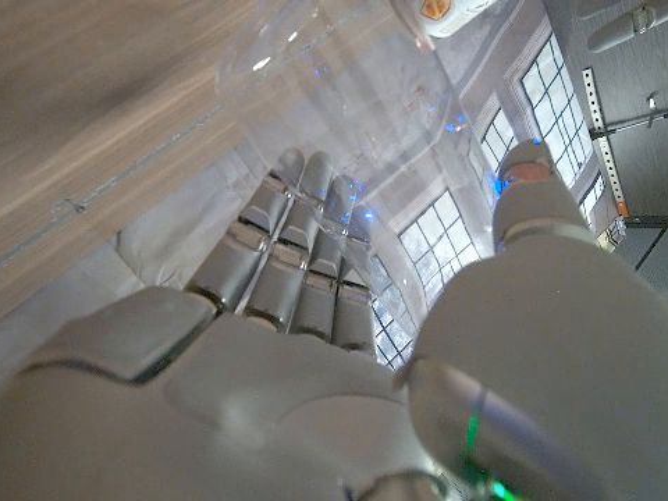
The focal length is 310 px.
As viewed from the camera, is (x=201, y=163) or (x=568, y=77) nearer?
(x=201, y=163)

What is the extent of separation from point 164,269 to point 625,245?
7.764ft

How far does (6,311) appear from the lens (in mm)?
402

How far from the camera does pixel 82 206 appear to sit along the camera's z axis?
24.7 centimetres

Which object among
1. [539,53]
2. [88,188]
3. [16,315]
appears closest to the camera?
[88,188]

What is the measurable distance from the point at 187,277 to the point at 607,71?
207.1 cm

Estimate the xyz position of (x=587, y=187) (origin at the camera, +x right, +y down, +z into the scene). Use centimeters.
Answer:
(73.2, -16.7, 90.3)

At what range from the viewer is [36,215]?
19.9 cm

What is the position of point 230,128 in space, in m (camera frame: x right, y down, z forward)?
(-0.127, -0.138, 0.384)

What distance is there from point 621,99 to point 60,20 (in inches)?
86.78

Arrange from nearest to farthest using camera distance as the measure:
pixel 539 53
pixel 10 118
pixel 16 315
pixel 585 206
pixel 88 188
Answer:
pixel 10 118
pixel 88 188
pixel 16 315
pixel 539 53
pixel 585 206

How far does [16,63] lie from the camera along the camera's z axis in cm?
9.2

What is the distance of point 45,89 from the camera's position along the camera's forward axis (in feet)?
0.359

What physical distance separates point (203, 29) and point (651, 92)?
2.117 meters

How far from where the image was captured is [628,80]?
151.1cm

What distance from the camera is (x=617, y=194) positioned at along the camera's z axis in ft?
5.965

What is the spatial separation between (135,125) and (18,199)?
0.070 meters

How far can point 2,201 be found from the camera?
154 millimetres

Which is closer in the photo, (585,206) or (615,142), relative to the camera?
(585,206)

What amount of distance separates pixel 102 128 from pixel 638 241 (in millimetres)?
2471

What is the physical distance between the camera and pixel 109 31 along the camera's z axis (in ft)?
0.351

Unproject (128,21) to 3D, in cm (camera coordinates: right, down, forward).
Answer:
(-7.1, -7.3, 10.9)

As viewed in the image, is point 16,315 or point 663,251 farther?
point 663,251
